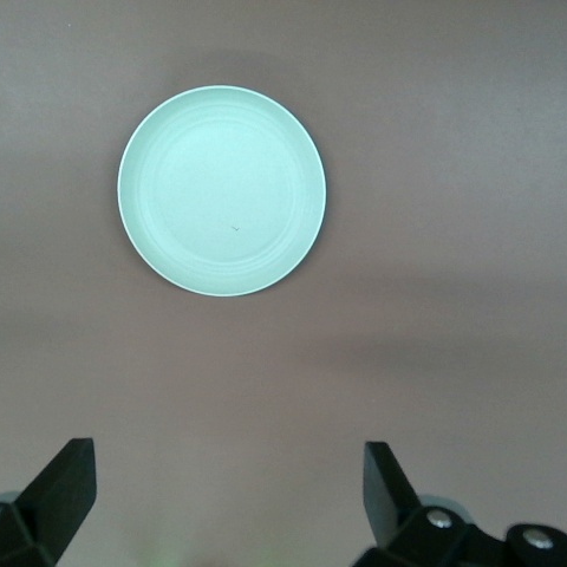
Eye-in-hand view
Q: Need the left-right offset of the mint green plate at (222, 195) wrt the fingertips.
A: From here, 0.032 meters to the left.
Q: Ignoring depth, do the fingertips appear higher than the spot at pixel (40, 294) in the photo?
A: No.
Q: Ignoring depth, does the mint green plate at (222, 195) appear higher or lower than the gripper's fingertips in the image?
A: The mint green plate at (222, 195) is higher in the image.
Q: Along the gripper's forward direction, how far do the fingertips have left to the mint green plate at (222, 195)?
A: Still 0.369 meters.
